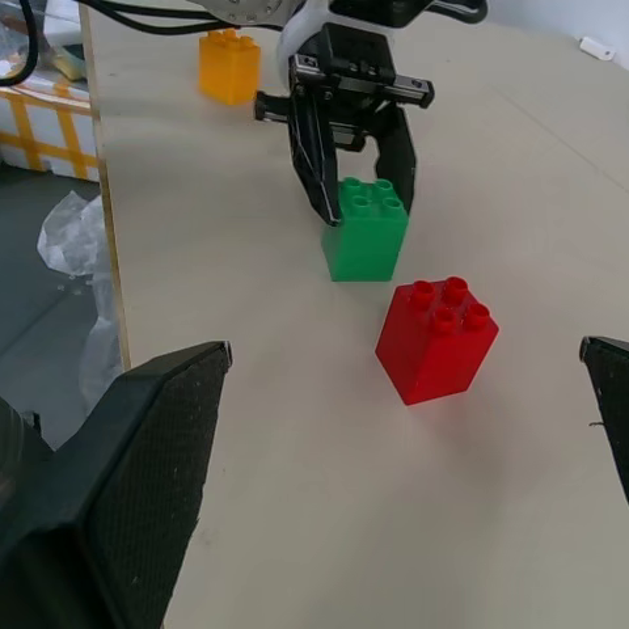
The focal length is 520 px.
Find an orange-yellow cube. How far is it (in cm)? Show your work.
Location: (231, 64)
Edges: (199, 66), (258, 66)
Span in the image = 258 - 199 = 59 px
Actual span ≈ 4.0 cm
Depth = focal length × actual span / span in the image = 520 × 4.0 / 59 = 35.3 cm
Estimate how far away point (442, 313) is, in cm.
19.3
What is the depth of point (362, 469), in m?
0.18
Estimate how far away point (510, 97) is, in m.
0.56
